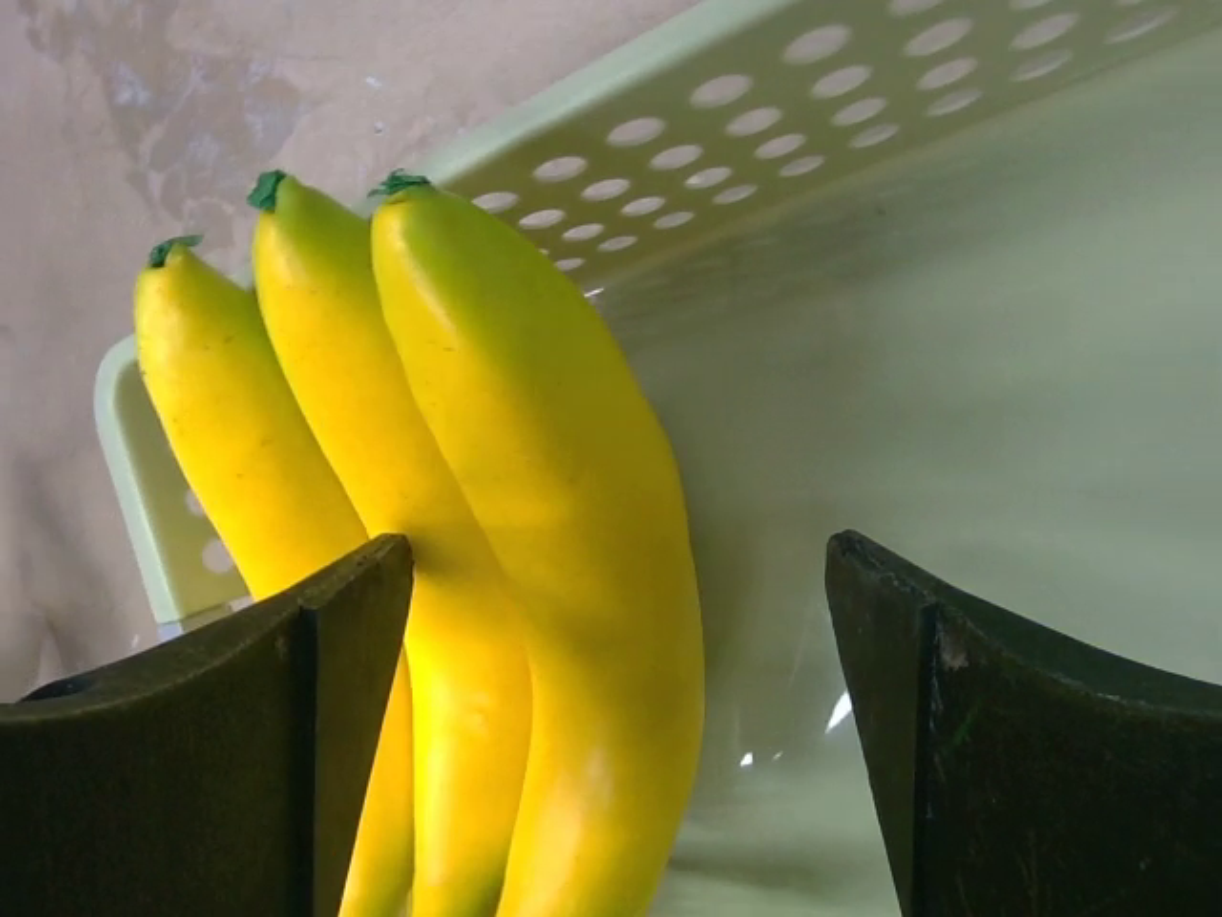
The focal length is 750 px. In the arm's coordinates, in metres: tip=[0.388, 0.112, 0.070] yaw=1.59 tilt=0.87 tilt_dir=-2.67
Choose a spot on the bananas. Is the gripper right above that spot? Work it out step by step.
Bananas: pixel (478, 478)
Spot straight below the gripper: (617, 548)
Gap right in the image ≈ -0.008 m
Gap up in the image ≈ 0.018 m
Image right, in the arm's axes = (cos(yaw), sin(yaw)) = (cos(1.59), sin(1.59)) = (-0.019, 1.000)
Image up, in the arm's axes = (-sin(yaw), cos(yaw)) = (-1.000, -0.019)
Move = gap right × image right + gap up × image up = -0.008 × (-0.019, 1.000) + 0.018 × (-1.000, -0.019) = (-0.018, -0.008) m
New position = tip + move = (0.388, 0.112) + (-0.018, -0.008) = (0.370, 0.104) m
Length of the move = √((-0.018)² + (-0.008)²) = 0.01970 m
Lined up (within 0.02 m)? 0.01970 < 0.02, so yes
